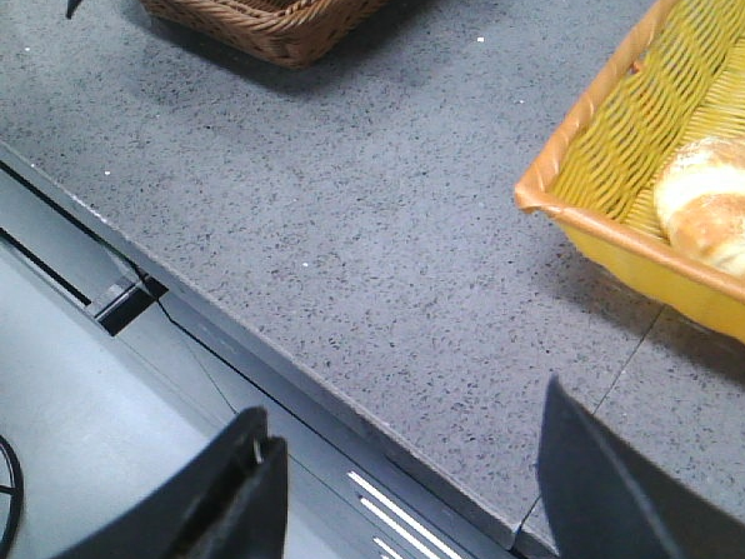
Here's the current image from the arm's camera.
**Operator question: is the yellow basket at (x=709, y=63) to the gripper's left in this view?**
nope

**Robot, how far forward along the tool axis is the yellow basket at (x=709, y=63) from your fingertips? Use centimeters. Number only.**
34.5

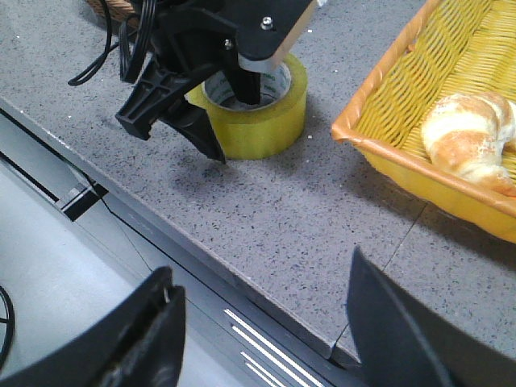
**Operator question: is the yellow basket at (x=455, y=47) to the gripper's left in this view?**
nope

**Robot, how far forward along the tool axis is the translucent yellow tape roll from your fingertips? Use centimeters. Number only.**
23.6

